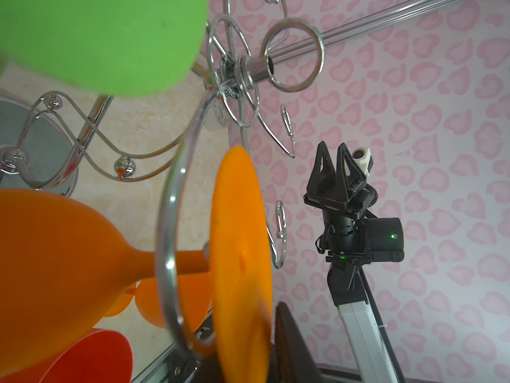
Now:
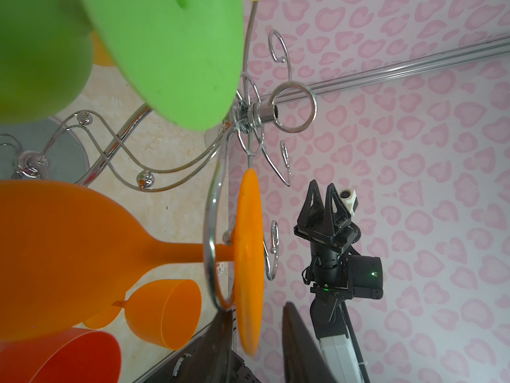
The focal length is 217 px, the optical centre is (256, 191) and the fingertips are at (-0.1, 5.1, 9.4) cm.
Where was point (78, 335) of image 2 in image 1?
[84, 336]
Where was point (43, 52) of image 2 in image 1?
out of view
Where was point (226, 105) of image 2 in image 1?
[191, 53]
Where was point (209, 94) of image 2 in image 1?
[161, 36]
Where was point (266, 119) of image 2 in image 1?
[259, 77]
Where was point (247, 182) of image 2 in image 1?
[229, 164]
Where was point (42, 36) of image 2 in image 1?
out of view
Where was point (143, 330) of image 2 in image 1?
[154, 317]
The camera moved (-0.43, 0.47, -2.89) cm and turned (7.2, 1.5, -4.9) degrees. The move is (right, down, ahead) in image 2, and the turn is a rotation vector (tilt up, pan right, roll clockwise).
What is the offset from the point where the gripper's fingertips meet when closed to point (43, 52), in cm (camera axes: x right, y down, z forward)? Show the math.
In image 1: out of view, so can't triangulate
Depth: about 8.9 cm
Right of the camera: about -8.7 cm
Down from the camera: about -5.3 cm
From the fingertips = (right, down, depth) - fingertips = (-8.7, -5.3, 8.9) - (-0.1, 5.1, 9.4) = (-8.6, -10.4, -0.5) cm
Between the fingers? no
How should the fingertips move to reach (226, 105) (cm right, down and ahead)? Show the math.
In image 1: (191, 53)
Lens distortion: small
Corrected for the turn = (191, 53) rotated by (-7.2, -1.5, 4.9) degrees = (200, 83)
Disparity in x = 200 - 226 = -26 px
Pixels from centre = 200 - 256 = -56 px
Depth = (focal length * move right - pixels from centre * move ahead) / disparity = (217 * (-0.43) - (-56) * (-2.89)) / (-26) = (-93.31 - 161.84) / (-26) = -255.15 / (-26) = 9.8 cm
Right of the camera: about -1.3 cm
Down from the camera: about -3.6 cm
From the fingertips = (right, down, depth) - fingertips = (-1.3, -3.6, 9.8) - (-0.1, 5.1, 9.4) = (-1.2, -8.7, 0.4) cm
Between the fingers? no
